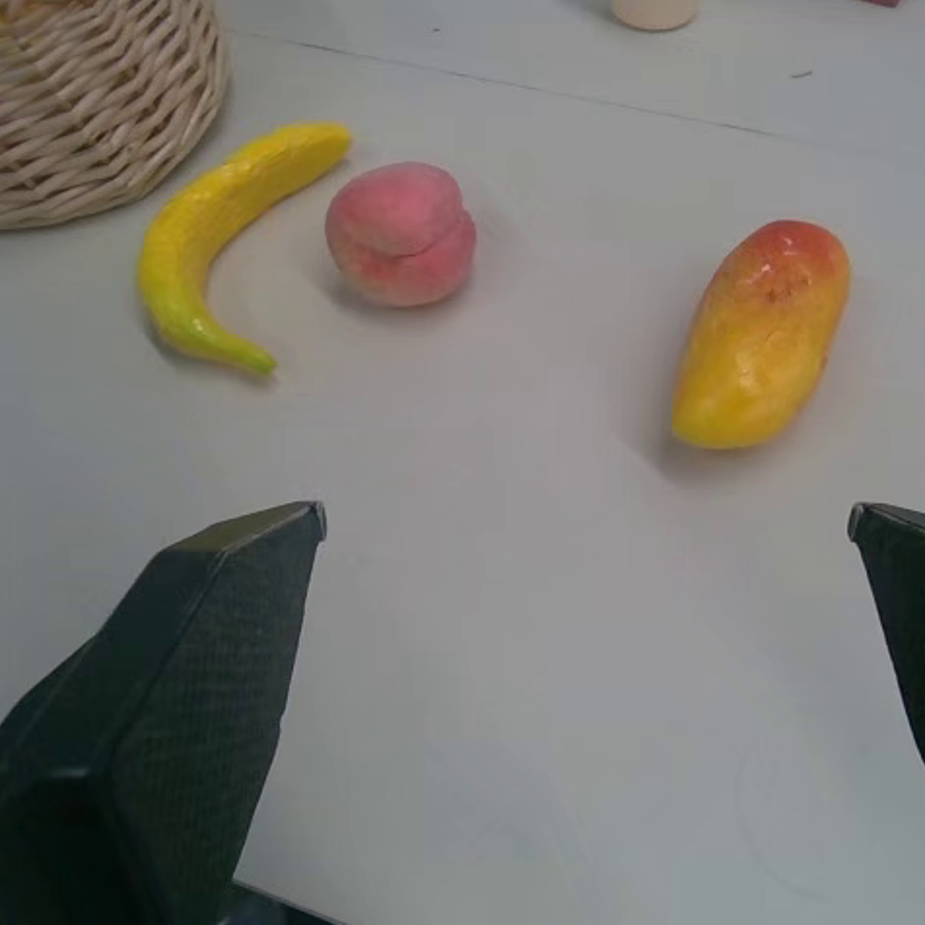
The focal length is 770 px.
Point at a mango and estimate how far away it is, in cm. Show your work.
Location: (758, 333)
Edge pixels: (694, 314), (826, 360)
Apparent size = √((826 - 694)² + (360 - 314)²) = 140 px
Real size ≈ 5.0 cm
Depth = focal length · real size / apparent size = 770 · 5.0 / 140 = 27.5 cm
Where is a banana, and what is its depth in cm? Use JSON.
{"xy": [222, 222], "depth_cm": 34.4}
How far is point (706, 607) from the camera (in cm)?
25.5
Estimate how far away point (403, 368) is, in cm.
31.4
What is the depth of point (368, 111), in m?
0.410
